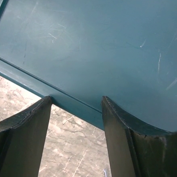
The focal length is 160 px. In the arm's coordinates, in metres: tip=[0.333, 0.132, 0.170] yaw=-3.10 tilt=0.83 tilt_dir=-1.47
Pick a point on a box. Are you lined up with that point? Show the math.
Box: at (110, 37)
Going straight down, the gripper lands at: (75, 99)
Offset right in the image: about 0.032 m
Offset up in the image: about 0.059 m
Image right, in the arm's axes = (cos(yaw), sin(yaw)) = (cos(-3.10), sin(-3.10)) = (-0.999, -0.042)
Image up, in the arm's axes = (-sin(yaw), cos(yaw)) = (0.042, -0.999)
Move = offset right * image right + offset up * image up = 0.032 * (-0.999, -0.042) + 0.059 * (0.042, -0.999) = (-0.029, -0.060) m
New position = tip + move = (0.333, 0.132) + (-0.029, -0.060) = (0.304, 0.072) m
Distance to move = sqrt((-0.029)^2 + (-0.060)^2) = 0.067 m
Lined up (within 0.02 m)? 0.067 >= 0.02, so no
